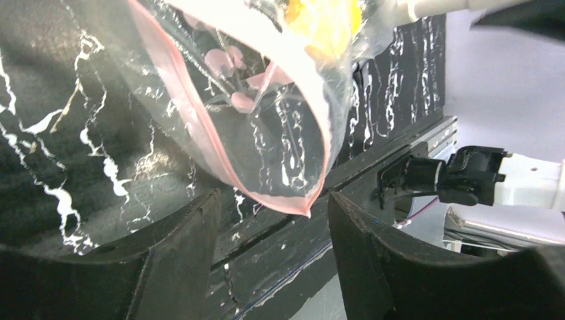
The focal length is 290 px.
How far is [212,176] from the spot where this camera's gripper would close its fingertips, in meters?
0.12

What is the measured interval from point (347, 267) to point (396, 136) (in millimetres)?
444

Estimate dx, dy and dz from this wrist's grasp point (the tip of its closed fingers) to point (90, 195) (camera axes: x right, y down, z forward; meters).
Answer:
(-0.124, 0.004, 0.043)

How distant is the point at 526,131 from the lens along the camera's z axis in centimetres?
62.1

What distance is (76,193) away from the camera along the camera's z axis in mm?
187

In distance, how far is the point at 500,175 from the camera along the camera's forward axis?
40.4 cm

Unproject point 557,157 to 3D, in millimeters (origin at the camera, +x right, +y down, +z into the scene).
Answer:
(591, -11, 600)

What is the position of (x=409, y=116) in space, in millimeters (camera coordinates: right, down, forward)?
(246, -86, 533)

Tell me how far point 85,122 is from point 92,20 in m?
0.07

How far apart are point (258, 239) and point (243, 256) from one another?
2.4 centimetres

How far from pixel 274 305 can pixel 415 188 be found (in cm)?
32.3

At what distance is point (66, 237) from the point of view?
7.32 inches

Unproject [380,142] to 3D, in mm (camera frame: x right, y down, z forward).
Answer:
(167, -33, 467)

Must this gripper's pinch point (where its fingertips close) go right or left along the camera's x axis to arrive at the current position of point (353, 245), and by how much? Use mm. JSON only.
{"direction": "right", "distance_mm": 28}

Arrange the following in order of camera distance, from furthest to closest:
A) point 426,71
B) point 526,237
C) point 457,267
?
point 526,237 → point 426,71 → point 457,267

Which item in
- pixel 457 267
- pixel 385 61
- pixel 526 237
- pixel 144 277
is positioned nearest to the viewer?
pixel 457 267

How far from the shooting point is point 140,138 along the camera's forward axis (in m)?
0.21

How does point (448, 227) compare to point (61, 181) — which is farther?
point (448, 227)

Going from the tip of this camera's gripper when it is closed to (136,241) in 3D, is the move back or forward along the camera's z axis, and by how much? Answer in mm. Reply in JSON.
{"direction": "back", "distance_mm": 68}

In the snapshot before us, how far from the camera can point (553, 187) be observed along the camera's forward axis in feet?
1.20

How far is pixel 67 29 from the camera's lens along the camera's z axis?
174 millimetres

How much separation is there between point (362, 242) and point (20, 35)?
208 mm

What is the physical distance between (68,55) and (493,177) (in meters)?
0.50

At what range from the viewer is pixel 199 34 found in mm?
220

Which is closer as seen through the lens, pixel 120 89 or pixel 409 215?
pixel 120 89

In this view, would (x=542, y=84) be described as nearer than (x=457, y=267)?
No

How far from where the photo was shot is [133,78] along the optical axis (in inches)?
7.97
